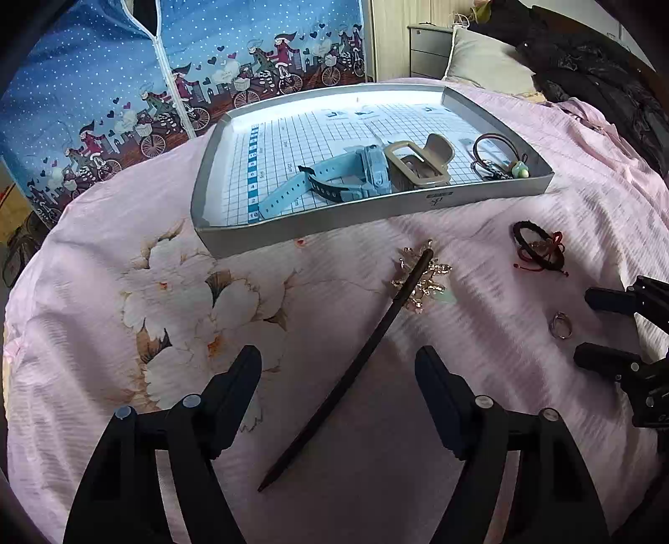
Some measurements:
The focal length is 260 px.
> Which has the lower depth value, the point at [513, 304] or the point at [323, 168]? Reply in plain English.
In the comparison between the point at [513, 304] and the point at [323, 168], the closer to the camera is the point at [513, 304].
> What depth would a depth sensor at the camera report for the point at [444, 246]? Reply in plain English.
The point at [444, 246] is at a depth of 172 millimetres.
> camera to the point at [481, 203] distance pls
Reply in plain English.
The camera sees the point at [481, 203] at a depth of 189 millimetres.
> Please estimate how far the point at [142, 298] lies from the point at [481, 203]. Reply in plain English.
The point at [481, 203] lies at a distance from the point at [142, 298] of about 285 millimetres.
> The point at [381, 499] is how far from the camera? Reply in plain English.
The point at [381, 499] appears at a camera distance of 88 millimetres.
> How far away does the point at [142, 298] sit from the point where this was shot? Reply in plain English.
The point at [142, 298] is at a depth of 152 millimetres.
> Looking at this photo, what's the depth of the point at [187, 350]? Reply in plain English.
The point at [187, 350] appears at a camera distance of 136 millimetres.
